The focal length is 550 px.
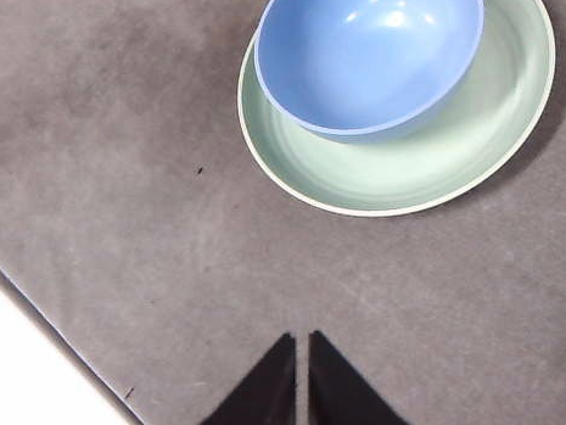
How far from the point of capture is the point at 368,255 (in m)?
0.339

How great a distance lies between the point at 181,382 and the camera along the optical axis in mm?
351

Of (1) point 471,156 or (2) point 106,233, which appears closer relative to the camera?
(1) point 471,156

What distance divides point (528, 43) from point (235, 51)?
0.210 meters

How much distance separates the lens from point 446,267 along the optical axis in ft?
1.050

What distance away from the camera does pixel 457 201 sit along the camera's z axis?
332mm

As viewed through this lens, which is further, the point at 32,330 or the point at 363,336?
the point at 32,330

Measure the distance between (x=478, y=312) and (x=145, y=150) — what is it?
0.266 m

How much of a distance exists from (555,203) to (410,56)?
13.2 cm

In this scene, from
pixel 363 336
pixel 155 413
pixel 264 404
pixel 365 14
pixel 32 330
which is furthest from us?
pixel 32 330

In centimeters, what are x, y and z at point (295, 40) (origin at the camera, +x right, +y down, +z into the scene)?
(0.8, -11.5, 36.9)

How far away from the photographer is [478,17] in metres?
0.304

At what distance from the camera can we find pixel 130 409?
0.358 metres

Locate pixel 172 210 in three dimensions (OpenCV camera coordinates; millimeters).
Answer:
(-80, -2, 398)

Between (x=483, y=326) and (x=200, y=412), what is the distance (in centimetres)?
17.8

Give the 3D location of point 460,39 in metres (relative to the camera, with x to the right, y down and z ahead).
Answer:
(0.107, -0.104, 0.329)

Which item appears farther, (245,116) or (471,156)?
(245,116)

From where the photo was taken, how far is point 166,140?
1.379 ft

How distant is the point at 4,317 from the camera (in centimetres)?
41.4

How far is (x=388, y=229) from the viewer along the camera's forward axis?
340 millimetres

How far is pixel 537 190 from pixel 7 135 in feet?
1.370

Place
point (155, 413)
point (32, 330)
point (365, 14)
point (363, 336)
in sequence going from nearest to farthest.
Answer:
point (363, 336) < point (155, 413) < point (365, 14) < point (32, 330)

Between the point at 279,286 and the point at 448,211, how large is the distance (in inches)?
4.56
